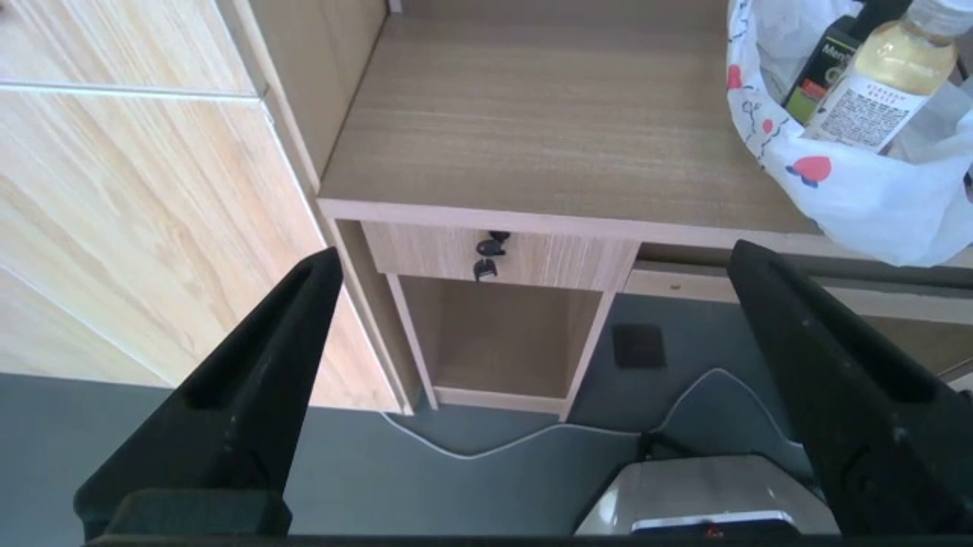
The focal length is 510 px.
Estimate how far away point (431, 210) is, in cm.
48.0
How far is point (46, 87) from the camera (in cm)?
39.9
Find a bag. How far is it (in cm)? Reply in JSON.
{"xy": [887, 204], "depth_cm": 39.7}
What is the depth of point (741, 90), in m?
0.447
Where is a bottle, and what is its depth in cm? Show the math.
Pixel: (900, 67)
Opposite edges: (862, 44), (925, 101)
Size in pixels = √((925 − 862)² + (101 − 44)²) = 85 px
Physical size ≈ 6.3 cm
Distance = focal length × physical size / size in pixels = 510 × 6.3 / 85 = 37.8 cm
